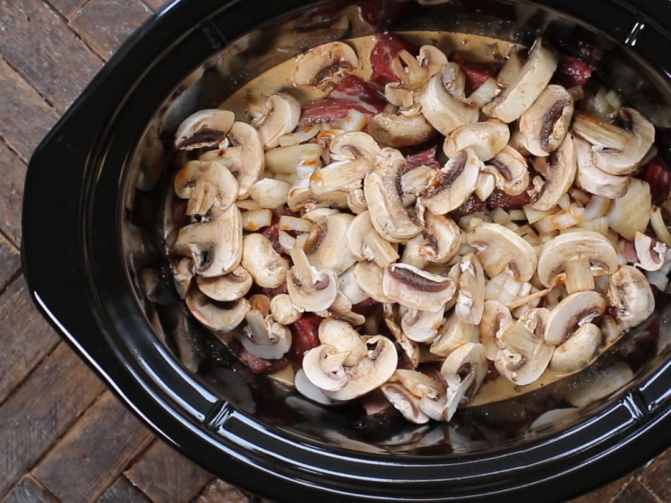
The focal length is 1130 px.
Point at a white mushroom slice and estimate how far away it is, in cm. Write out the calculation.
Location: (391, 199)
Endpoints: (380, 150), (400, 241)
Apparent size = √((400 - 380)² + (241 - 150)²) = 93 px
Real size ≈ 4.1 cm
Depth = focal length × real size / apparent size = 1130 × 4.1 / 93 = 49.8 cm
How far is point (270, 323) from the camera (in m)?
0.513
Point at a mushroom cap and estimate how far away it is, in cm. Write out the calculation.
Location: (525, 84)
Endpoints: (498, 118), (552, 48)
Apparent size = √((552 - 498)² + (118 - 48)²) = 88 px
Real size ≈ 4.0 cm
Depth = focal length × real size / apparent size = 1130 × 4.0 / 88 = 51.4 cm
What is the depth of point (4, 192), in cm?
56.6
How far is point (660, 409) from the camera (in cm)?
45.8
